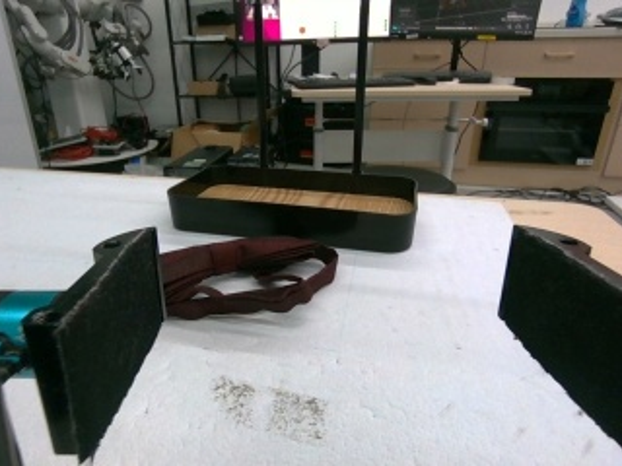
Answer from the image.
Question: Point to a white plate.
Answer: I can't tell, because I don't see any white plate.

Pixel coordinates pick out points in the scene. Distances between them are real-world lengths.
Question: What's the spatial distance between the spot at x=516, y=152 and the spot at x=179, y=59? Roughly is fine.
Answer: ~2.4 m

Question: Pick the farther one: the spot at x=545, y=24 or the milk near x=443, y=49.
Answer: I can't see the milk here.

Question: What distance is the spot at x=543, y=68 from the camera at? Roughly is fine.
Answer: ~2.3 m

